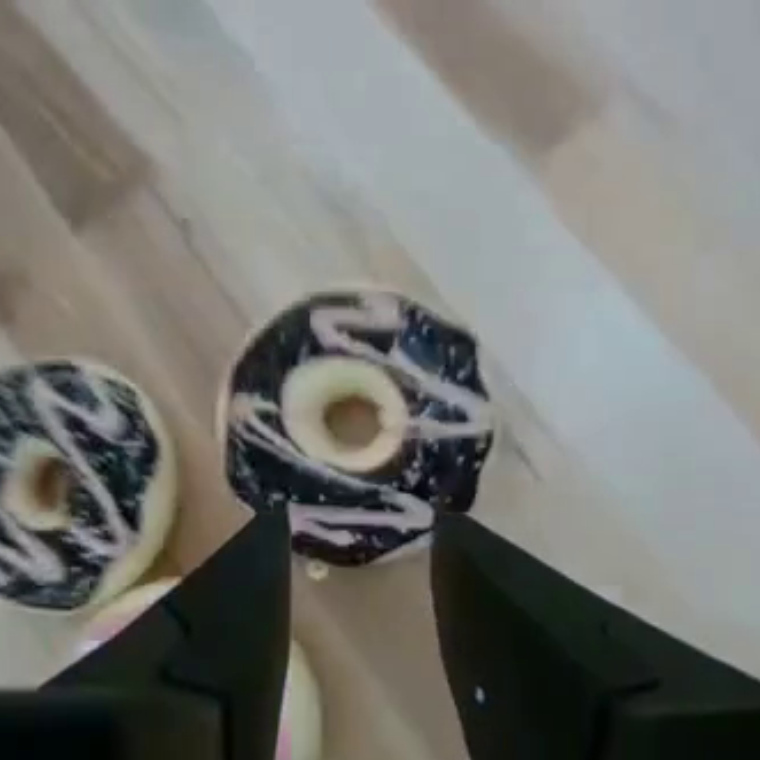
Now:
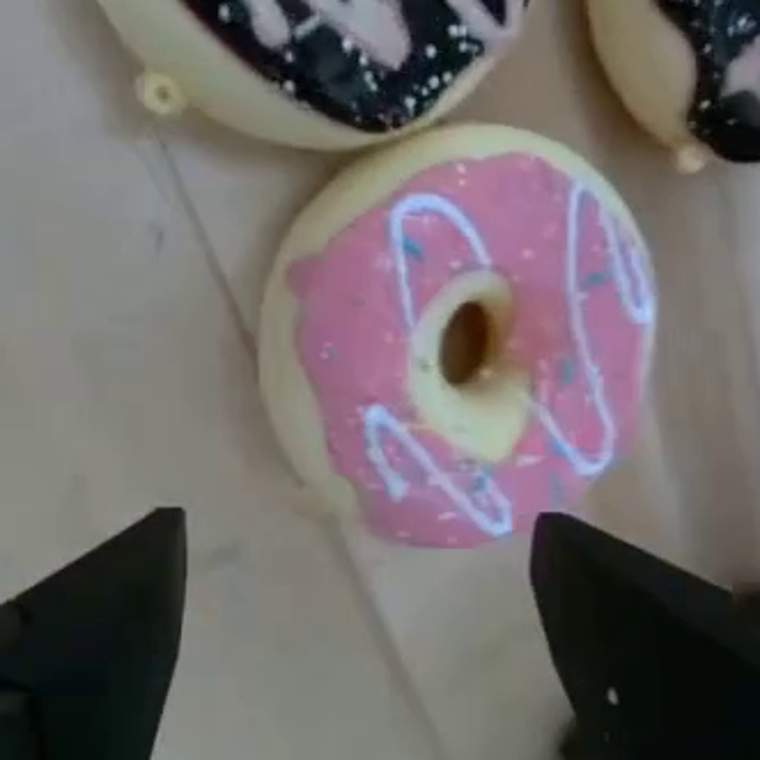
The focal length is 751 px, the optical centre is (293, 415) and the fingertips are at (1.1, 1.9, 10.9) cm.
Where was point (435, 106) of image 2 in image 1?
[103, 589]
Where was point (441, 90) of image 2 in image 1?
[97, 583]
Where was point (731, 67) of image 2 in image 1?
[283, 521]
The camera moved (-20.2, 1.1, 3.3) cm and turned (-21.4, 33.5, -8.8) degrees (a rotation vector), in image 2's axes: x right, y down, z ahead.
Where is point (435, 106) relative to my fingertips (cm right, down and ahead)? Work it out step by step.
Same point in image 1: (103, 589)
Lens distortion: small
With the camera's turn undone = (103, 589) rotated by (21.4, -33.5, 8.8) degrees = (-543, 219)
Disparity in x = -543 - 435 = -978 px
Pixels from centre = -543 - 293 = -836 px
Depth = (focal length * move right - pixels from centre * move ahead) / disparity = (751 * (-20.2) - (-836) * 3.3) / (-978) = (-15170.2 - (-2758.8)) / (-978) = -12411.4 / (-978) = 12.7 cm
Right of the camera = (x - centre x) * depth / focal length = (435 - 293) * 12.7 / 751 = 2.4 cm
Down from the camera = (y - centre y) * depth / focal length = (106 - 415) * 12.7 / 751 = -5.2 cm
From the fingertips = (right, down, depth) - fingertips = (2.4, -5.2, 12.7) - (1.1, 1.9, 10.9) = (1.3, -7.1, 1.8) cm
Between the fingers? no
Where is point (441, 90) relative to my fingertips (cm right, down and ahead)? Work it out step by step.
Same point in image 1: (97, 583)
Lens distortion: small
With the camera's turn undone = (97, 583) rotated by (21.4, -33.5, 8.8) degrees = (-556, 209)
Disparity in x = -556 - 441 = -997 px
Pixels from centre = -556 - 293 = -849 px
Depth = (focal length * move right - pixels from centre * move ahead) / disparity = (751 * (-20.2) - (-849) * 3.3) / (-997) = (-15170.2 - (-2801.7)) / (-997) = -12368.5 / (-997) = 12.4 cm
Right of the camera = (x - centre x) * depth / focal length = (441 - 293) * 12.4 / 751 = 2.4 cm
Down from the camera = (y - centre y) * depth / focal length = (90 - 415) * 12.4 / 751 = -5.4 cm
From the fingertips = (right, down, depth) - fingertips = (2.4, -5.4, 12.4) - (1.1, 1.9, 10.9) = (1.3, -7.3, 1.5) cm
Between the fingers? no
